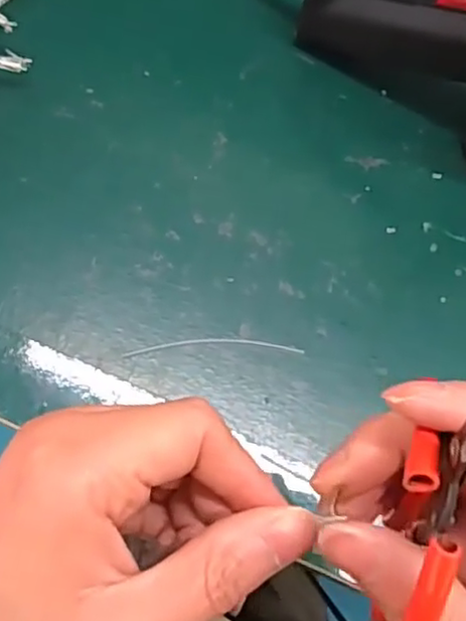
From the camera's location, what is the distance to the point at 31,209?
1.088 ft

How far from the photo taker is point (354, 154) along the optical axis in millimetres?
368

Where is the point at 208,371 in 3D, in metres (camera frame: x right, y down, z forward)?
(-0.012, 0.028, 0.316)

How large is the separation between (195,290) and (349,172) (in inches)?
4.39

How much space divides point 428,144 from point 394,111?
0.028m

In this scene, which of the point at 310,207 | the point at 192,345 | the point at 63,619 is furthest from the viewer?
the point at 310,207

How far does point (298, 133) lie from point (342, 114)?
0.097 feet

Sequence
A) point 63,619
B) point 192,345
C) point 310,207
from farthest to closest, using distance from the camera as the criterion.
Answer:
point 310,207 → point 192,345 → point 63,619

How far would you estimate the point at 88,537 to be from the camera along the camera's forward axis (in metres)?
0.159

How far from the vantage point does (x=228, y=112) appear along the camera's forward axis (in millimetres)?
367

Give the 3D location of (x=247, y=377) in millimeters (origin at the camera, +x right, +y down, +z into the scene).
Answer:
(6, 31, 318)

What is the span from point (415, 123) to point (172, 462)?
0.279m

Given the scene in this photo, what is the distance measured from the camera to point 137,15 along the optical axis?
0.383m

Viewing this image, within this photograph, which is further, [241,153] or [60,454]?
[241,153]

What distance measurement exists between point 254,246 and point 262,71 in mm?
113

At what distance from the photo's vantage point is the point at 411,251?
35.3 cm

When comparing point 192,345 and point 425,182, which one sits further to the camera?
point 425,182

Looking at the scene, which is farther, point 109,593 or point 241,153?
point 241,153

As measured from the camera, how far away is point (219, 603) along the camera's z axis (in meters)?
0.166

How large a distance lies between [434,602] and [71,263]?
230mm

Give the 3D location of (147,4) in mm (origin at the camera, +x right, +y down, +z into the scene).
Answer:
(-53, -189, 385)

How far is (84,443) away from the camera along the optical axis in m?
0.165

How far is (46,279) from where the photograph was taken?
321 mm
